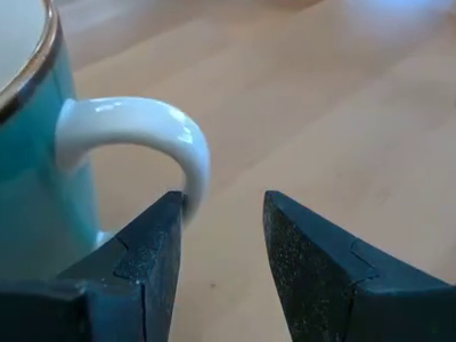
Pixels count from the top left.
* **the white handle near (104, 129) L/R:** Left
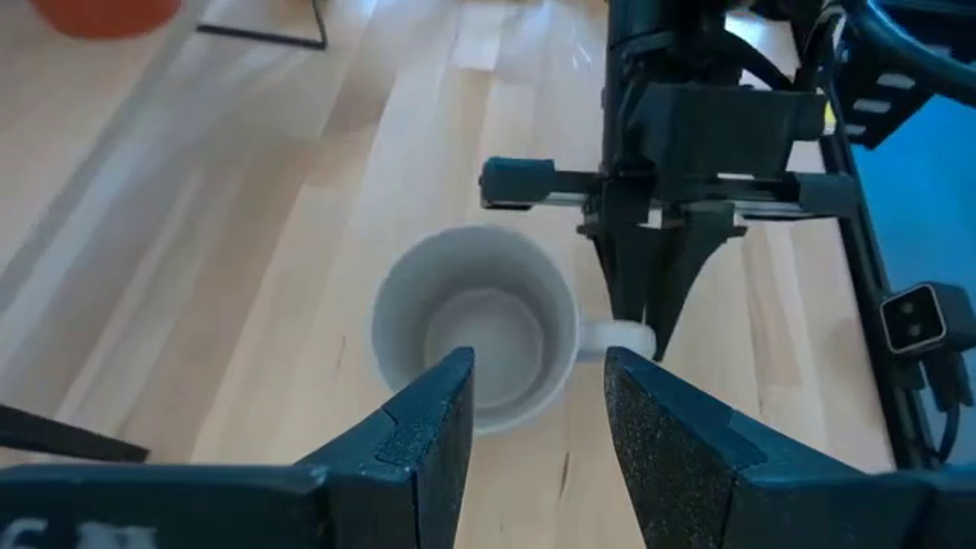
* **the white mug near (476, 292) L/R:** Left
